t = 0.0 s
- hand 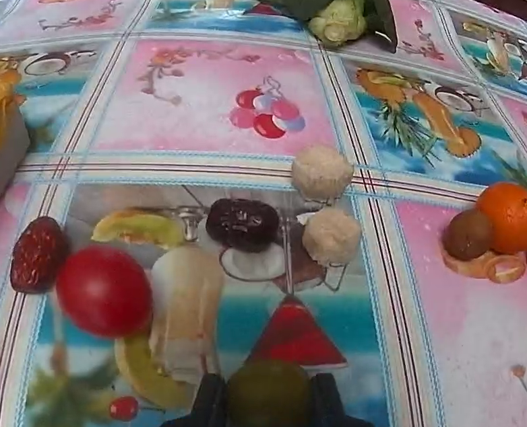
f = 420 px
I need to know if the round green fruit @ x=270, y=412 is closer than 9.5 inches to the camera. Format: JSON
{"estimate": true}
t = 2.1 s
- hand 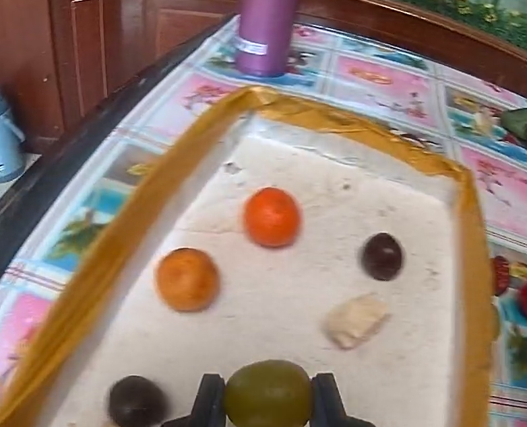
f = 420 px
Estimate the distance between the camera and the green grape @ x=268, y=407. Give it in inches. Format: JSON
{"estimate_in": 4.0}
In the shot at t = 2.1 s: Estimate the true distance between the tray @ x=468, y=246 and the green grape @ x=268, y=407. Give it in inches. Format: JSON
{"estimate_in": 7.8}
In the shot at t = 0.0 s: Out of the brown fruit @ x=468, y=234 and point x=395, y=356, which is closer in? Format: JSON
{"estimate": "point x=395, y=356"}
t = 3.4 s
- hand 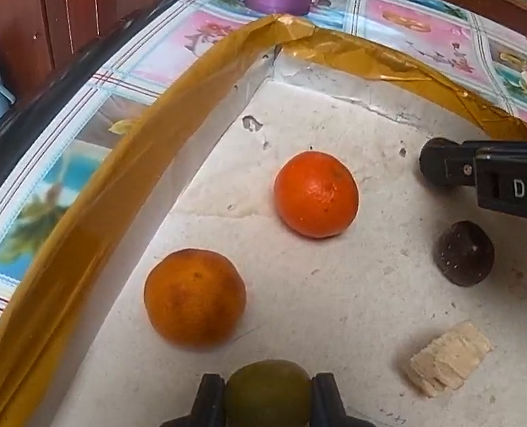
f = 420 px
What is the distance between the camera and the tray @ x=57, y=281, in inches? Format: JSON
{"estimate_in": 4.1}
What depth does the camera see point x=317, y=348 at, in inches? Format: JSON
{"estimate_in": 5.5}
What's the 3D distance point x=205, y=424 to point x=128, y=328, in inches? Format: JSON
{"estimate_in": 2.4}
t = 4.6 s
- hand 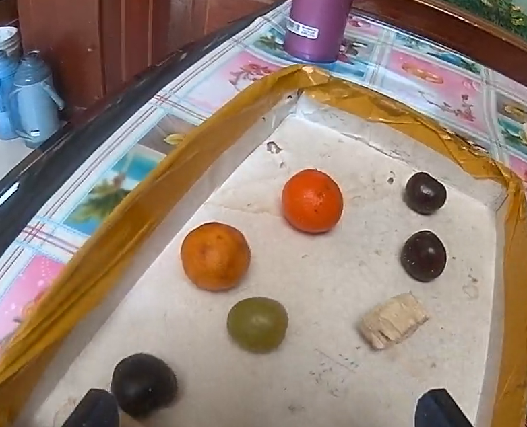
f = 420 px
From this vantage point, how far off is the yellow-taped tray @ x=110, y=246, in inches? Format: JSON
{"estimate_in": 6.4}
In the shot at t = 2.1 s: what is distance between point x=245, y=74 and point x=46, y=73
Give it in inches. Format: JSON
{"estimate_in": 45.4}
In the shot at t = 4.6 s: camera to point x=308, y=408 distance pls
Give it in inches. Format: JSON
{"estimate_in": 6.3}
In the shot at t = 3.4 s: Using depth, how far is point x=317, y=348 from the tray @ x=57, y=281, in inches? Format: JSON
{"estimate_in": 3.5}
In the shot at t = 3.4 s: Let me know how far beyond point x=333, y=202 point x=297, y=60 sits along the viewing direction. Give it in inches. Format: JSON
{"estimate_in": 2.8}
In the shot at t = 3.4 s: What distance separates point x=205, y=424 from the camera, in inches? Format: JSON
{"estimate_in": 3.3}
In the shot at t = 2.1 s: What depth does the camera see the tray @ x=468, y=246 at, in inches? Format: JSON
{"estimate_in": 9.7}
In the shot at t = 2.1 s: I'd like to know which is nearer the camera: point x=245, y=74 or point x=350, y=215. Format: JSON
{"estimate": "point x=350, y=215"}
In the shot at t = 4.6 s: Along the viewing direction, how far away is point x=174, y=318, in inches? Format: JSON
{"estimate_in": 7.1}
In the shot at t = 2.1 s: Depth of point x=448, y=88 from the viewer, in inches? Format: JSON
{"estimate_in": 19.8}
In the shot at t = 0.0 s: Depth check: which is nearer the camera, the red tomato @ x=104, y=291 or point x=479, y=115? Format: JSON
{"estimate": "red tomato @ x=104, y=291"}
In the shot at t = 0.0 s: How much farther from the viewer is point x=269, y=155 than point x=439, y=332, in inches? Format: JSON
{"estimate_in": 2.0}
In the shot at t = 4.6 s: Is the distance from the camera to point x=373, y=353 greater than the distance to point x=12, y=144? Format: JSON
{"estimate": false}
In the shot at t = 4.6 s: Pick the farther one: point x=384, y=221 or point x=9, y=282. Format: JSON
{"estimate": "point x=384, y=221"}
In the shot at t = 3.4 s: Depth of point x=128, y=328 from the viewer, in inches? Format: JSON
{"estimate_in": 5.2}
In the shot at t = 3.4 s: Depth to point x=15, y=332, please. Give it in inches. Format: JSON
{"estimate_in": 3.5}
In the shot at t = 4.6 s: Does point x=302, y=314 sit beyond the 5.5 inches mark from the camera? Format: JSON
{"estimate": true}
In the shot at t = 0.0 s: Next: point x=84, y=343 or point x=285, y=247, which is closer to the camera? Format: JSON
{"estimate": "point x=84, y=343"}
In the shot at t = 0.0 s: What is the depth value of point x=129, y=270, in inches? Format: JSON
{"estimate_in": 4.8}
